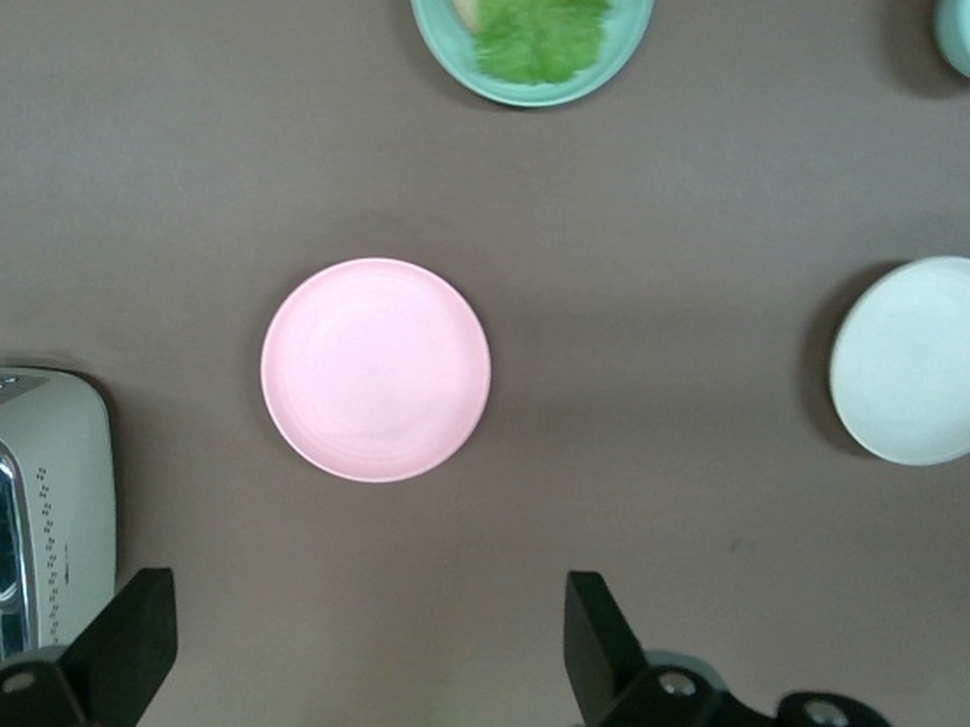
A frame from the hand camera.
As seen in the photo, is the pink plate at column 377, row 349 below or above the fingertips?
Above

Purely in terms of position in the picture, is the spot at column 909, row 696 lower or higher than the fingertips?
Lower

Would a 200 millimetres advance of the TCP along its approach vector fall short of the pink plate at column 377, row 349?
Yes

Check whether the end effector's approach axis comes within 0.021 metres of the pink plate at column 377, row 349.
No

